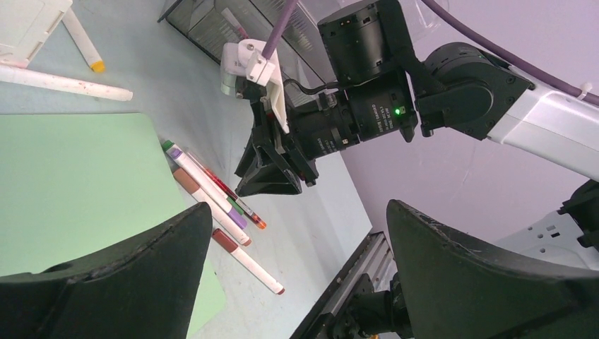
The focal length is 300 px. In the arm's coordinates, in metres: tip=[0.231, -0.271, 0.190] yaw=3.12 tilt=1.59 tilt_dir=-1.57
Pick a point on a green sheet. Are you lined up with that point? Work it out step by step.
Green sheet: pixel (90, 191)
Going straight down, the gripper lands at: (108, 287)
Gap right in the picture ≈ -0.044 m
Gap up in the picture ≈ 0.065 m
Picture right, in the arm's axes = (cos(yaw), sin(yaw)) = (cos(3.12), sin(3.12)) = (-1.000, 0.022)
Picture up, in the arm's axes = (-sin(yaw), cos(yaw)) = (-0.022, -1.000)
Move = gap right × picture right + gap up × picture up = -0.044 × (-1.000, 0.022) + 0.065 × (-0.022, -1.000) = (0.043, -0.066) m
Goal = tip + move = (0.231, -0.271) + (0.043, -0.066) = (0.274, -0.337) m
Distance to move = √(0.043² + (-0.066)²) = 0.079 m
Lined up (within 0.02 m)? 0.079 ≥ 0.02, so no
